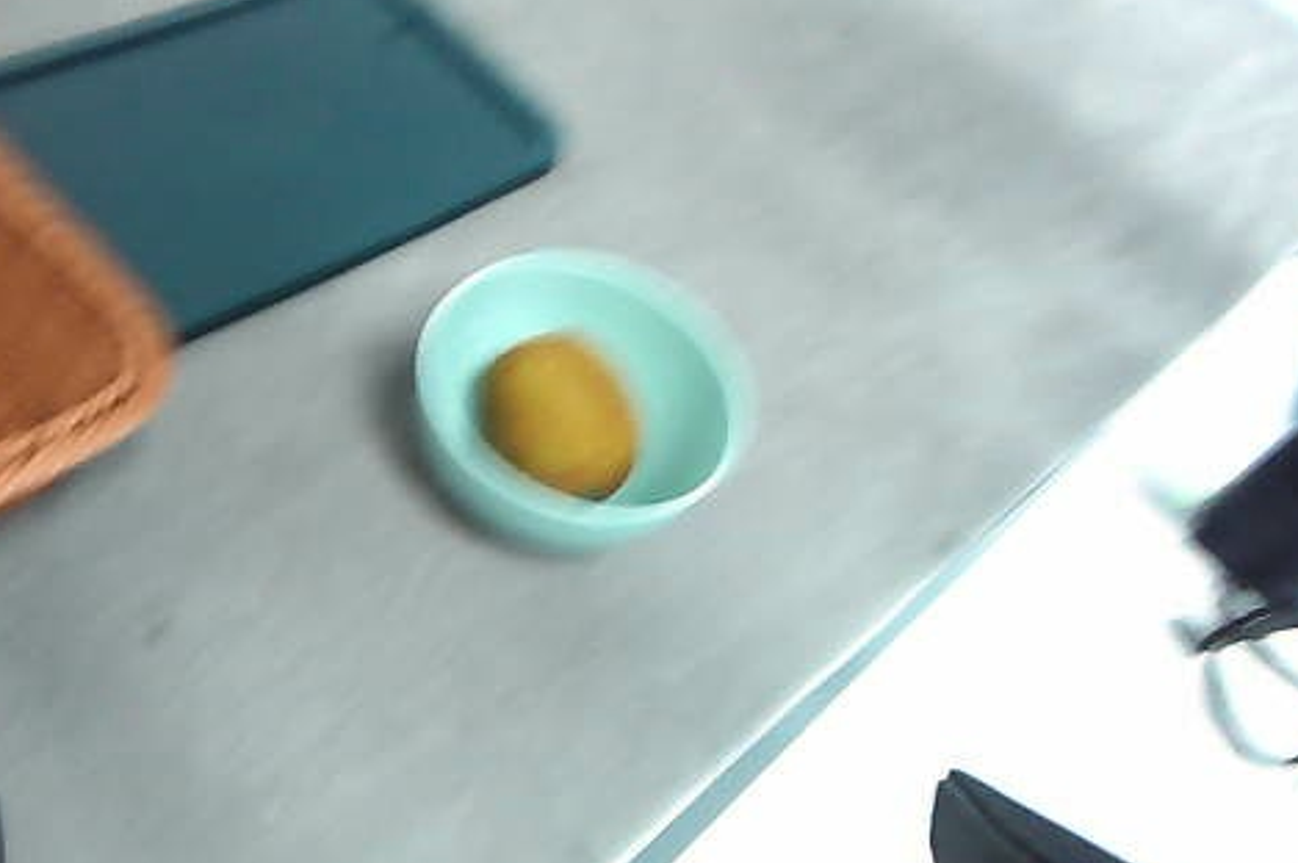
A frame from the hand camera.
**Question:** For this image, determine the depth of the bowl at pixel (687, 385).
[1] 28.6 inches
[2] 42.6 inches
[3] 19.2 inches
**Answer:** 3

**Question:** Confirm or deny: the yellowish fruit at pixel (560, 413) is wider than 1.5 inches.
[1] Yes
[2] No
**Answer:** 1

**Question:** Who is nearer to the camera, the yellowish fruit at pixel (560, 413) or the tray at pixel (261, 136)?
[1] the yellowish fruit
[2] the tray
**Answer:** 1

